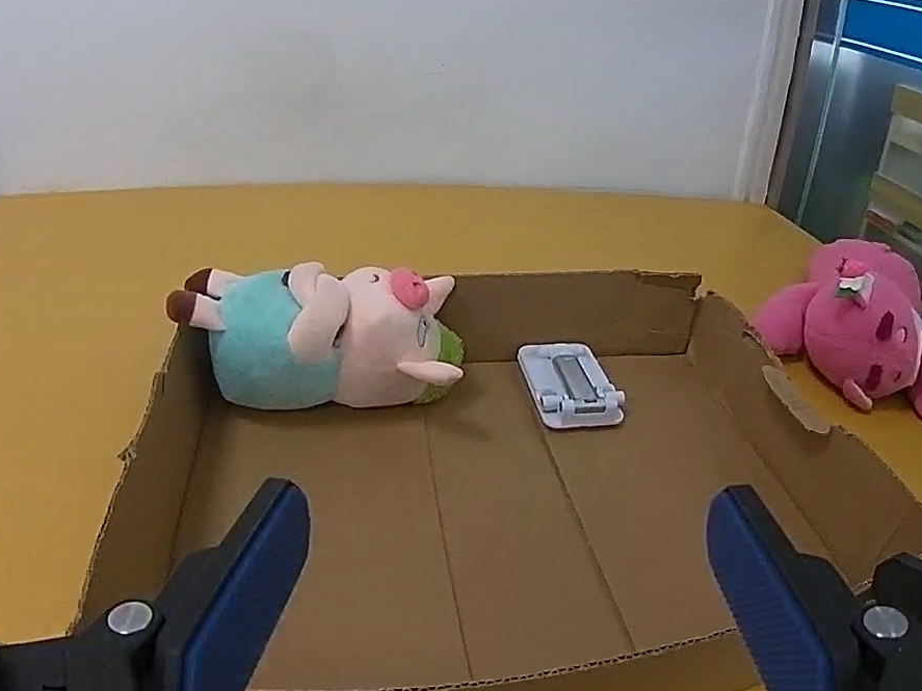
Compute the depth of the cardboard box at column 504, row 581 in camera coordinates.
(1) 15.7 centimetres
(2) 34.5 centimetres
(2)
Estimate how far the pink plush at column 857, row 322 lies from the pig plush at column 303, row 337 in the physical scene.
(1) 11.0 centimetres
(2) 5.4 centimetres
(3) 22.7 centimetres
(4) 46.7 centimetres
(4)
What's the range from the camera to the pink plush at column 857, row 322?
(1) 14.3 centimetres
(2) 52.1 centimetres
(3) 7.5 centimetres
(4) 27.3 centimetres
(2)
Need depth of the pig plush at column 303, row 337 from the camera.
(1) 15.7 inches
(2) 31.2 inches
(1)
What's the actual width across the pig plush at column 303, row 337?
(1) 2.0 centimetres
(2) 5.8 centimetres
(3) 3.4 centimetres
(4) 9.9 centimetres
(4)
